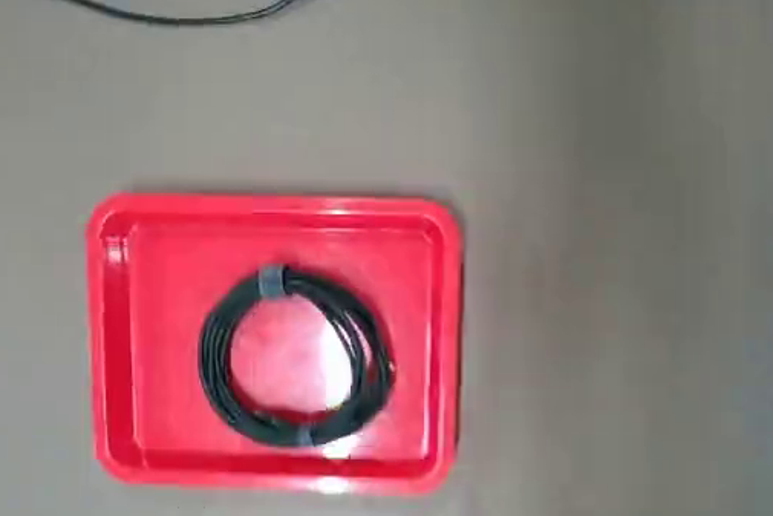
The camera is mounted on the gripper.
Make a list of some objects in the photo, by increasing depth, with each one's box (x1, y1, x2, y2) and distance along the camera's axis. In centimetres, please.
1. coiled black cable: [199, 265, 393, 447], 54.5 cm
2. red plastic tray: [87, 194, 462, 495], 55.9 cm

